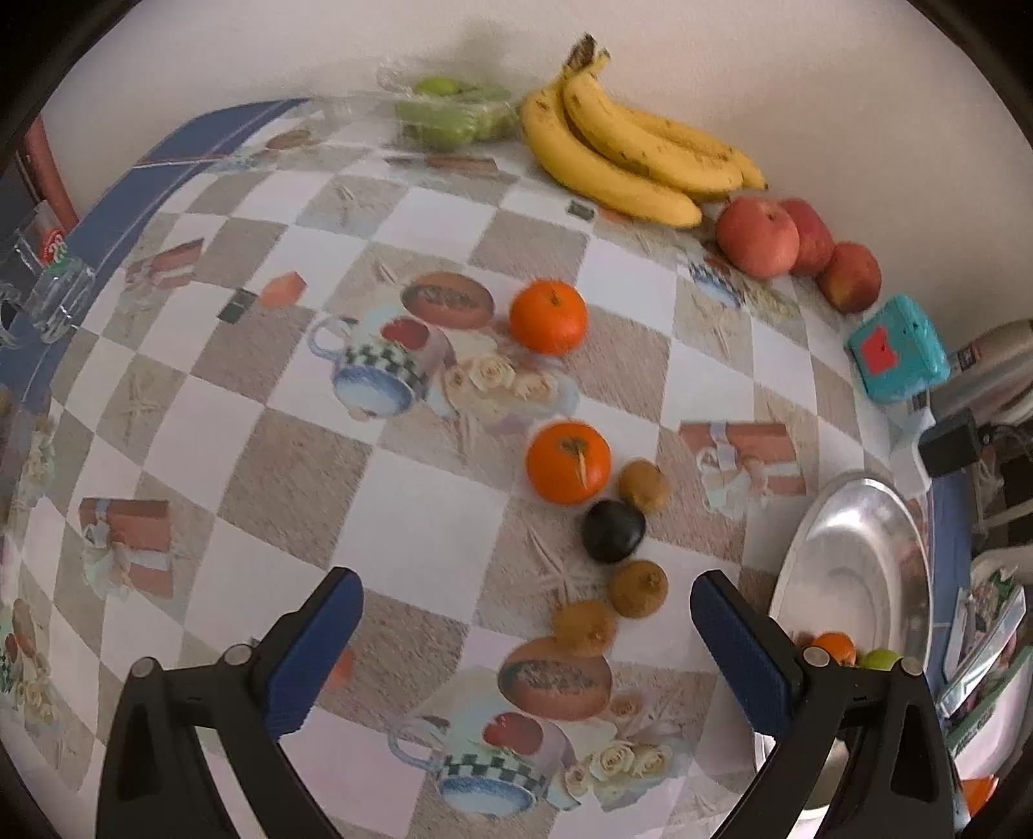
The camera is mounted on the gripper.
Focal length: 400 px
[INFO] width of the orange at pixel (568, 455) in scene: 3.5 cm.
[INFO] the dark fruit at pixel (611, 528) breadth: 2.6 cm.
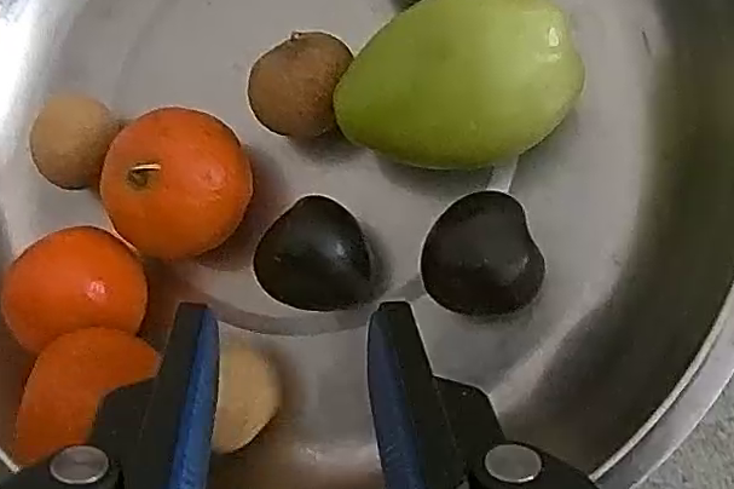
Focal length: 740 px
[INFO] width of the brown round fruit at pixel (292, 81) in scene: 2.1 cm.
